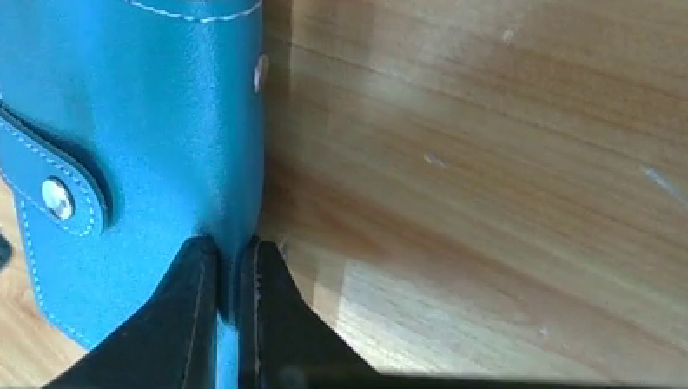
### Is the point at (23, 358) nearer the camera than the point at (30, 30) is?
No

### the depth at the point at (572, 273)? Spell it out.
Twelve centimetres

### Find the depth of the point at (346, 77). Spell it out.
Thirteen centimetres

### Depth of the point at (197, 49) from the viewer? Spell it out.
Twelve centimetres

### What distance is the point at (388, 362) from the camera at? Spell it out.
Fifteen centimetres

